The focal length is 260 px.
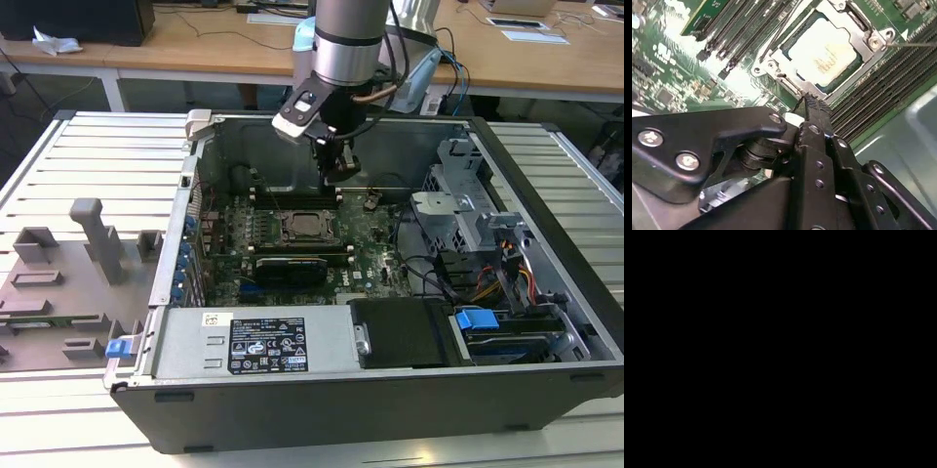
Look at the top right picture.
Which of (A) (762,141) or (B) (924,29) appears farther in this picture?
(B) (924,29)

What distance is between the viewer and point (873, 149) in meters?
0.231

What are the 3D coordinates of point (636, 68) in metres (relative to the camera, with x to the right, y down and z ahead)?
(-0.124, -0.039, 0.221)

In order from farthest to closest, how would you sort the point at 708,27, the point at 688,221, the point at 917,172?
the point at 708,27 → the point at 917,172 → the point at 688,221

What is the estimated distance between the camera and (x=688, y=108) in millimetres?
238

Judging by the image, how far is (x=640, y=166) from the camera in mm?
65

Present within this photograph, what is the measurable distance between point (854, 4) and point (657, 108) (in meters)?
0.187

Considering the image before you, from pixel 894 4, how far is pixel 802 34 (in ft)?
0.235

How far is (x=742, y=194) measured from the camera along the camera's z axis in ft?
0.245

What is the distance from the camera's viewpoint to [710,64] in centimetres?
21.7

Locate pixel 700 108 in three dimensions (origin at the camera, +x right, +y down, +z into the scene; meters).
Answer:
(-0.076, -0.005, 0.237)

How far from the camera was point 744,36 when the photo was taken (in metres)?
0.206

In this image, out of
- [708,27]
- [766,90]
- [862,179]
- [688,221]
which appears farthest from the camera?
[766,90]

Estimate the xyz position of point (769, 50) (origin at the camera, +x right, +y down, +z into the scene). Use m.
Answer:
(-0.011, -0.051, 0.209)

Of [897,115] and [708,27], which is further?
[897,115]

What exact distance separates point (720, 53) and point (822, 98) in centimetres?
9.1

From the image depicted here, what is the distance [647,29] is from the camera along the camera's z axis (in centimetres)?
20.7

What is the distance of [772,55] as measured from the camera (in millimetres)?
208

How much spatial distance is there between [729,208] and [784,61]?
0.157m

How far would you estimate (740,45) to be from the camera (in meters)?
0.209

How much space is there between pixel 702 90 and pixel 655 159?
0.559 feet

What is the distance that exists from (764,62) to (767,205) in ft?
0.509

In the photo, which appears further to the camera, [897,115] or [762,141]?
[897,115]
